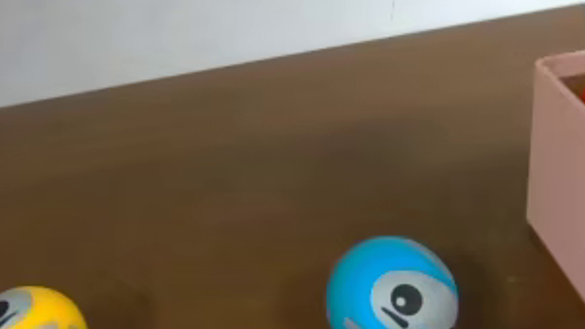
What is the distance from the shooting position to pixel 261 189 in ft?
1.428

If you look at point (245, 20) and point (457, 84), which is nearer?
point (457, 84)

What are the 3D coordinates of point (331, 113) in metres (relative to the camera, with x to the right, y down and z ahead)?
(0.031, -0.041, 0.508)

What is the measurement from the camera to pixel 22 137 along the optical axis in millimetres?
559

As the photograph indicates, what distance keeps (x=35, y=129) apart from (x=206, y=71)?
6.53 inches

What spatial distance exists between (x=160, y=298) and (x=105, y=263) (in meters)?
0.054

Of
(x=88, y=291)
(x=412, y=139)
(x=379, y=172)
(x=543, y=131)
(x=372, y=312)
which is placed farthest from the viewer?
(x=412, y=139)

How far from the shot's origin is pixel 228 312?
0.344 metres

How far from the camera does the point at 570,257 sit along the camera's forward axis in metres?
0.315

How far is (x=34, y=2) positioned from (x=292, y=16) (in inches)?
9.28

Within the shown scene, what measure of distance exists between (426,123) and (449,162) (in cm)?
5.3

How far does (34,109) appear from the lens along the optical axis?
1.978 ft

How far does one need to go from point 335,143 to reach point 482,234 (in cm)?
14.4

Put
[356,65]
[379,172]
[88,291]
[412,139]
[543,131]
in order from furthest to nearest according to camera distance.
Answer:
1. [356,65]
2. [412,139]
3. [379,172]
4. [88,291]
5. [543,131]

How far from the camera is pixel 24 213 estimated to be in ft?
1.500

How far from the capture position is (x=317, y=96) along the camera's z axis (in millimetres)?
537

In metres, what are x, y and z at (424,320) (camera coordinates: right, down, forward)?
(0.055, 0.065, 0.263)

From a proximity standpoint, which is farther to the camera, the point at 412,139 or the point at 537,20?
the point at 537,20

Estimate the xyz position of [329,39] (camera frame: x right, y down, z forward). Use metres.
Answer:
(0.036, -0.120, 0.609)

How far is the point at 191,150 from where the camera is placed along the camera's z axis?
0.492 meters

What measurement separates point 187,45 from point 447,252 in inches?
13.72

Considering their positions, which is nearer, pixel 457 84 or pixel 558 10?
pixel 457 84

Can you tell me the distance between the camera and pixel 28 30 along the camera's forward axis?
582 millimetres
